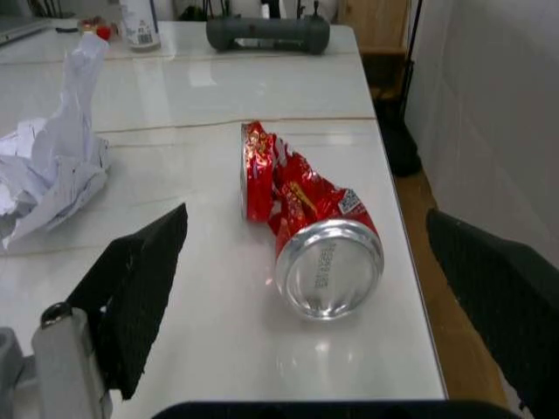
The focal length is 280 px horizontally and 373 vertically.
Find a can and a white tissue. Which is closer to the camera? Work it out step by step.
Can: at (141, 30), depth ≈ 49.6 cm
White tissue: at (53, 157), depth ≈ 19.4 cm
Depths: 19.4 < 49.6
Closer to the camera: white tissue
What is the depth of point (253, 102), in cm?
36.3
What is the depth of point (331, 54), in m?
0.490
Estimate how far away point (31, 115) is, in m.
0.349
